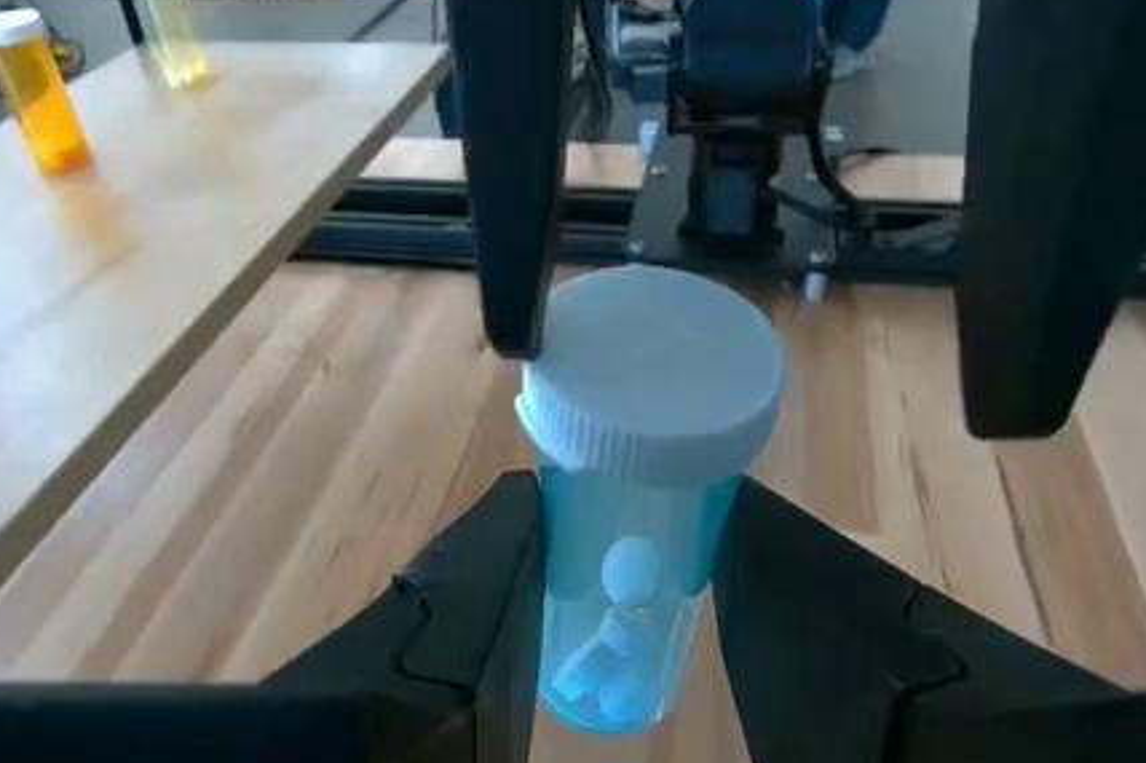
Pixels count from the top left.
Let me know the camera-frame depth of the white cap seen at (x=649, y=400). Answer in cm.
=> 8.5 centimetres
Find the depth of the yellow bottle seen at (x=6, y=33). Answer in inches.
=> 13.3 inches
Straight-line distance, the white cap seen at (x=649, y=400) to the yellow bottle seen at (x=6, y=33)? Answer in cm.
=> 36.6 centimetres
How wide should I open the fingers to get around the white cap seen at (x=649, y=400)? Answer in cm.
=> 2.4 centimetres
